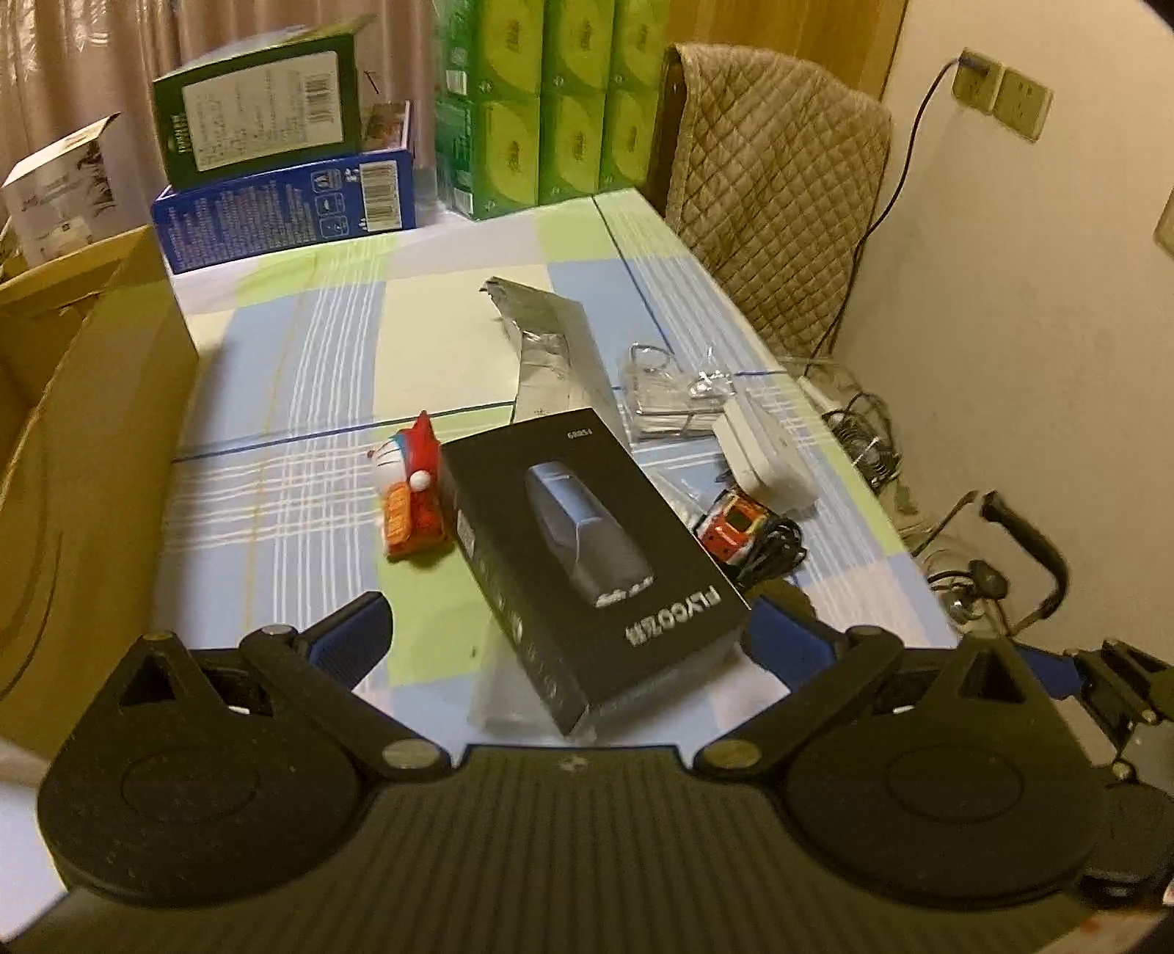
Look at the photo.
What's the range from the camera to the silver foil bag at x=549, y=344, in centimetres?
32.2 cm
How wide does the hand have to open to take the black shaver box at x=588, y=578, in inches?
3.3 in
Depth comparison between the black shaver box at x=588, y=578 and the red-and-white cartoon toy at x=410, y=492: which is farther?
The red-and-white cartoon toy
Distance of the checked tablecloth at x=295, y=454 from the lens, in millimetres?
324 mm
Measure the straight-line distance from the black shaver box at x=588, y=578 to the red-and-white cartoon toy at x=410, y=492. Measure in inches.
4.4 in
